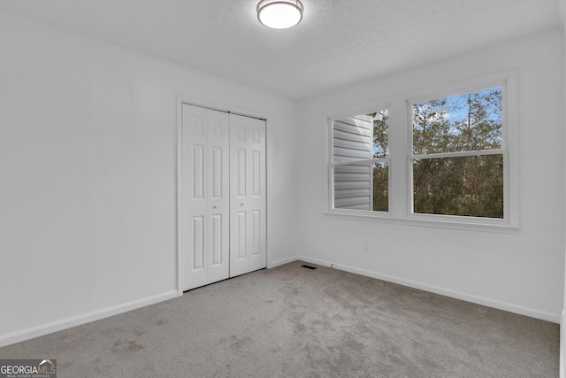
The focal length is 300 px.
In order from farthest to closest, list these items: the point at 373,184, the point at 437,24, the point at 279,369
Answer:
1. the point at 373,184
2. the point at 437,24
3. the point at 279,369

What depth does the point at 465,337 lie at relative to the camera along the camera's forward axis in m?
2.32

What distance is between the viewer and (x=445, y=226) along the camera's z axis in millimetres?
3170

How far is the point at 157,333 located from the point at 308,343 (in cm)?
119

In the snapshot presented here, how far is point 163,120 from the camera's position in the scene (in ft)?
10.2

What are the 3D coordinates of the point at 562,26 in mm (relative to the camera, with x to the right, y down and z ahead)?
(2255, -1315, 2465)

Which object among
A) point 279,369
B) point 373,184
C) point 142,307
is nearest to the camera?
point 279,369

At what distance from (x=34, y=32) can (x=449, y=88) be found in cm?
373

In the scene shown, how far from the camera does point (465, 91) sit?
304 cm

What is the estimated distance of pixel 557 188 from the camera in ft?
8.30

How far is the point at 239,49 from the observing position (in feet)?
9.38

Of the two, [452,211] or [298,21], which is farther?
[452,211]

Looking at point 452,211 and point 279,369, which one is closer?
point 279,369

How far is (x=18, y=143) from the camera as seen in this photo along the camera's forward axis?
2.31 metres

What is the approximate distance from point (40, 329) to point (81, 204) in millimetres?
1003

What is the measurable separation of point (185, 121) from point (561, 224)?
11.8ft

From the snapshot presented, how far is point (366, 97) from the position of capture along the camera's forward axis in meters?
3.80

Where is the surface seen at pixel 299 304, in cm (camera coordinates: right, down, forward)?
(16, 112, 296)

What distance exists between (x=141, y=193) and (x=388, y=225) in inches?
108

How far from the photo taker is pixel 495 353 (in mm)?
2104

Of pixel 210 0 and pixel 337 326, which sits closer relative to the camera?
pixel 210 0

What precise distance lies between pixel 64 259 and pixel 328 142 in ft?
10.7

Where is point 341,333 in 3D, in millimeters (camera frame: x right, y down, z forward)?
(463, 1136, 2402)
